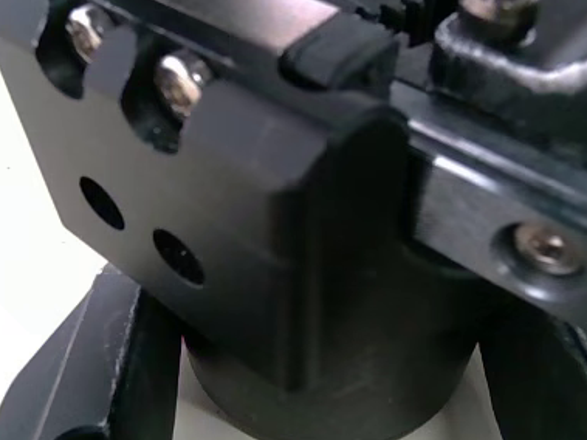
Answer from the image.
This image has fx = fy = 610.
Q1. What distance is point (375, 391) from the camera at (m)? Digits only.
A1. 0.072

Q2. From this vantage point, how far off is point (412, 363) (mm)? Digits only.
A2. 72

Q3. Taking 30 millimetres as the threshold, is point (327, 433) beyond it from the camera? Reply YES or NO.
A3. YES

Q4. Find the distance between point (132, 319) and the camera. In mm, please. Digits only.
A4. 66

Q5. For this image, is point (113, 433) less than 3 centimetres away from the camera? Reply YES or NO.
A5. NO

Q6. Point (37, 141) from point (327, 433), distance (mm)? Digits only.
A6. 53

